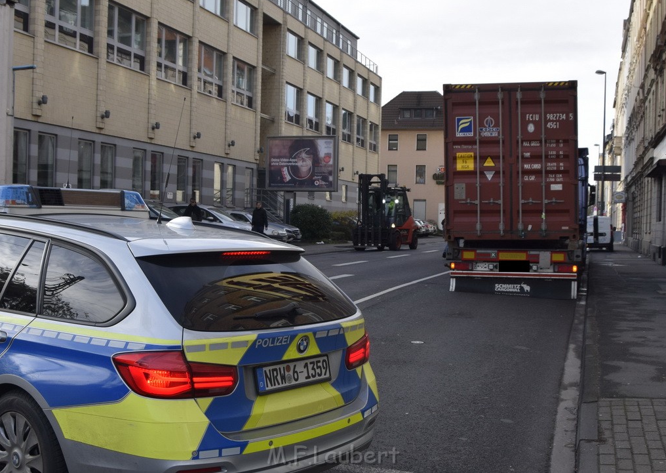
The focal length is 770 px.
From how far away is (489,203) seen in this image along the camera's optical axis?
46.2 ft

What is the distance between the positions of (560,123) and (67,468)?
11.9 meters

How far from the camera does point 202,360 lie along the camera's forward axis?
3209mm

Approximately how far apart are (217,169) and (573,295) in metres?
24.8

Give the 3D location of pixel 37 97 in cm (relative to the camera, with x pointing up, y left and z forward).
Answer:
(441, 938, 2442)

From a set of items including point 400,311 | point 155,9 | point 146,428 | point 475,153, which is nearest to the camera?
point 146,428

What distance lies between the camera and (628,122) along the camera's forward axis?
52997mm

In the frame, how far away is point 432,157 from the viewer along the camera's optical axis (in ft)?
261

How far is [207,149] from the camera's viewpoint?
35.1m

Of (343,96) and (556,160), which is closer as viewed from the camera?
(556,160)

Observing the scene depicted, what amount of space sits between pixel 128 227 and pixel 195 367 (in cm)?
103

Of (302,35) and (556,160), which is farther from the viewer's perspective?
(302,35)

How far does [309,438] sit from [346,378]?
0.42m

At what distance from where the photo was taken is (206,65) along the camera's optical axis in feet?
115

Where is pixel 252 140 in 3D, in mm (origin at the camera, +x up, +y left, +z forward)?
(4876, 4091, 39248)

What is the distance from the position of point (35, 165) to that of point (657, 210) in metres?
22.7

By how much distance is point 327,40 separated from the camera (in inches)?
1929

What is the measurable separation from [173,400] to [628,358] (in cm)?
603

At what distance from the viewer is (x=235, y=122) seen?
1471 inches

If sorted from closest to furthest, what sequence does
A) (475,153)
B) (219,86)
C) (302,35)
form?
(475,153) → (219,86) → (302,35)

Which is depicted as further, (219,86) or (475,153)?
(219,86)

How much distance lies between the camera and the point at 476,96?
14.1 meters

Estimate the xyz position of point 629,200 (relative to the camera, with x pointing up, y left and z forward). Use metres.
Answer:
(2.29, -18.83, 48.91)
